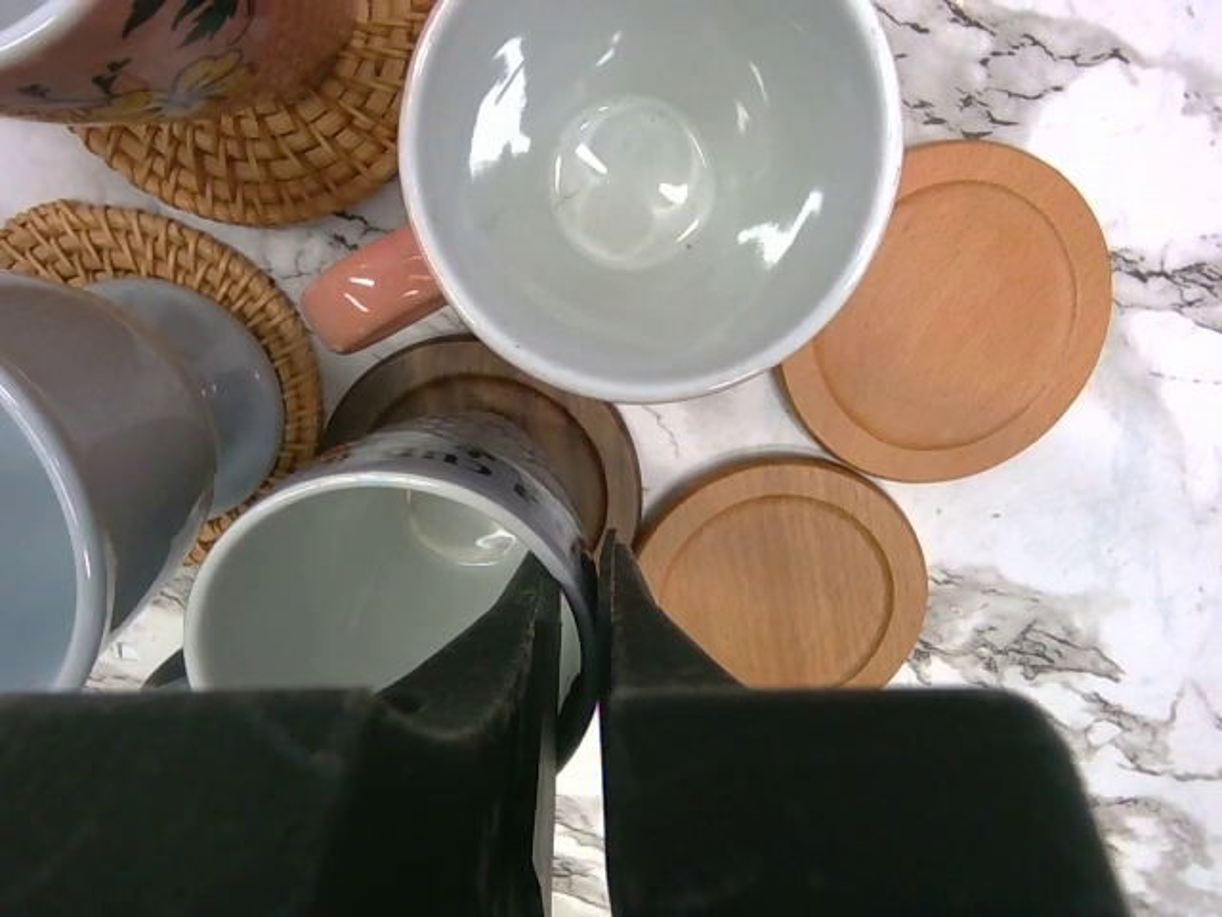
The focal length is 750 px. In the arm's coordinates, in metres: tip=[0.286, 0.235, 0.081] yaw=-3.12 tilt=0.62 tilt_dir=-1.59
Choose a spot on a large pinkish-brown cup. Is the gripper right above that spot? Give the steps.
Large pinkish-brown cup: at (83, 62)
Going straight down, the gripper lands at: (587, 479)
Gap right in the image ~ -0.058 m
Gap up in the image ~ 0.081 m
Image right, in the arm's axes = (cos(yaw), sin(yaw)) = (cos(-3.12), sin(-3.12)) = (-1.000, -0.022)
Image up, in the arm's axes = (-sin(yaw), cos(yaw)) = (0.022, -1.000)
Move = gap right * image right + gap up * image up = -0.058 * (-1.000, -0.022) + 0.081 * (0.022, -1.000) = (0.060, -0.080) m
Goal = tip + move = (0.286, 0.235) + (0.060, -0.080) = (0.346, 0.155) m
Length of the move = sqrt(0.060**2 + (-0.080)**2) = 0.100 m
Lined up (within 0.02 m)? 0.100 >= 0.02, so no
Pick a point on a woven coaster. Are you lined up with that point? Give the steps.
Woven coaster: at (73, 243)
Going straight down, the gripper lands at: (587, 479)
Gap right in the image ~ -0.129 m
Gap up in the image ~ 0.065 m
Image right, in the arm's axes = (cos(yaw), sin(yaw)) = (cos(-3.12), sin(-3.12)) = (-1.000, -0.022)
Image up, in the arm's axes = (-sin(yaw), cos(yaw)) = (0.022, -1.000)
Move = gap right * image right + gap up * image up = -0.129 * (-1.000, -0.022) + 0.065 * (0.022, -1.000) = (0.130, -0.062) m
Goal = tip + move = (0.286, 0.235) + (0.130, -0.062) = (0.416, 0.173) m
Length of the move = sqrt(0.130**2 + (-0.062)**2) = 0.144 m
Lined up (within 0.02 m)? 0.144 >= 0.02, so no
